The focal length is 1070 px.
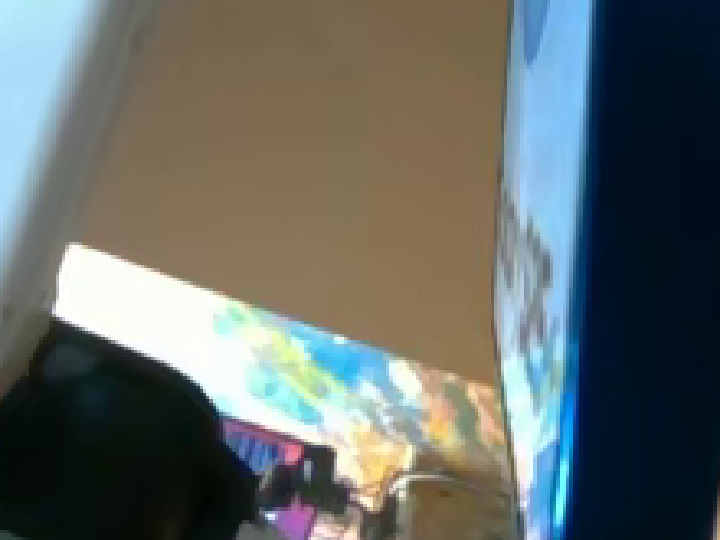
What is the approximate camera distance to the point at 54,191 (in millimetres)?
272

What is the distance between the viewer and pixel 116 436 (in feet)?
1.08

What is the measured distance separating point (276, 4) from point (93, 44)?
2.087 feet

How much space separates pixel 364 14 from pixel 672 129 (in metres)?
0.82

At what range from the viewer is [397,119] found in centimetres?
88.3

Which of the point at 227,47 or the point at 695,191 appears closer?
the point at 695,191

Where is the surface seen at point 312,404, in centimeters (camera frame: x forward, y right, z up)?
(319.4, -12.2, -38.9)

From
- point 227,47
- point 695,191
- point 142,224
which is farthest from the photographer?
point 142,224

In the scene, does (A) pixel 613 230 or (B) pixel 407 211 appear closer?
(A) pixel 613 230

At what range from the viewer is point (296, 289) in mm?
968

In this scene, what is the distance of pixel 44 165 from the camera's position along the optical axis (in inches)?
10.44

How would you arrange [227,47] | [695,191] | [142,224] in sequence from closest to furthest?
[695,191] → [227,47] → [142,224]

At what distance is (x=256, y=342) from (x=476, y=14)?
2390mm

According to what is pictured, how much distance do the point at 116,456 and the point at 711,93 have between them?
0.957 ft

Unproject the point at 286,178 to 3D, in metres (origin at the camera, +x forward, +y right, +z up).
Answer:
(0.926, -0.057, 0.078)

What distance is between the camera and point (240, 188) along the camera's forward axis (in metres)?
0.94

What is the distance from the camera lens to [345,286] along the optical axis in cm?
95.7

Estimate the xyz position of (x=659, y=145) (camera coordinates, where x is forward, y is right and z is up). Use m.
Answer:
(0.053, 0.015, 0.006)

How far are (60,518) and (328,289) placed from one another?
66.4 centimetres

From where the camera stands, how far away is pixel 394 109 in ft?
2.88

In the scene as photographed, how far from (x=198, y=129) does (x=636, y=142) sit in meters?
0.89

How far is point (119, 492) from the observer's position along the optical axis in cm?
31.7
